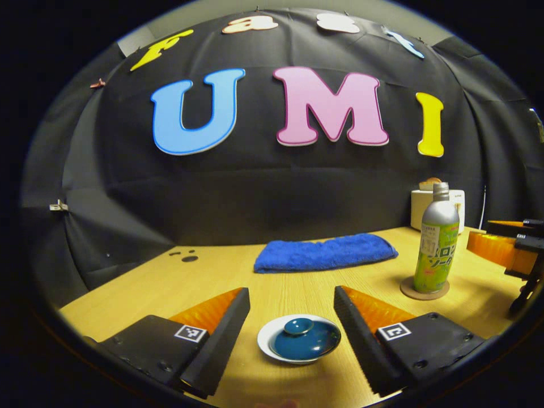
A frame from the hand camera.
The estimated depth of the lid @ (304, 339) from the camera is 10 cm.
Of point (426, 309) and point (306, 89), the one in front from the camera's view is point (426, 309).
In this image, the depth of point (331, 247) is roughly 44 cm.
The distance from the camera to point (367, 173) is 51 cm.
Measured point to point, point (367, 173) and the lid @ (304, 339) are 54 cm apart.
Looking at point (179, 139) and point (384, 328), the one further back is point (179, 139).
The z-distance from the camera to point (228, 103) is 46 cm.
